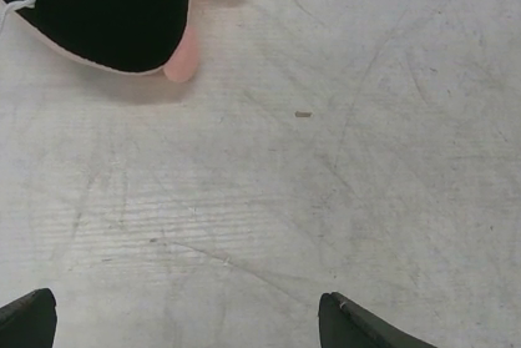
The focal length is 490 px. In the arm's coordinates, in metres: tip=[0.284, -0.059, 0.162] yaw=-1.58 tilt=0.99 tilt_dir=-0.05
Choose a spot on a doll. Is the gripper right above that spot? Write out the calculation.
Doll: at (106, 3)
Spot straight below the gripper: (187, 299)
Error right in the picture ≈ -0.041 m
Error up in the picture ≈ 0.140 m
Picture right, in the arm's axes = (cos(yaw), sin(yaw)) = (cos(-1.58), sin(-1.58)) = (-0.009, -1.000)
Picture up, in the arm's axes = (-sin(yaw), cos(yaw)) = (1.000, -0.009)
Move = error right × picture right + error up × picture up = -0.041 × (-0.009, -1.000) + 0.140 × (1.000, -0.009) = (0.140, 0.040) m
Goal = tip + move = (0.284, -0.059) + (0.140, 0.040) = (0.424, -0.019) m
Length of the move = √(0.140² + 0.040²) = 0.146 m
Lined up (within 0.02 m)? 0.146 ≥ 0.02, so no
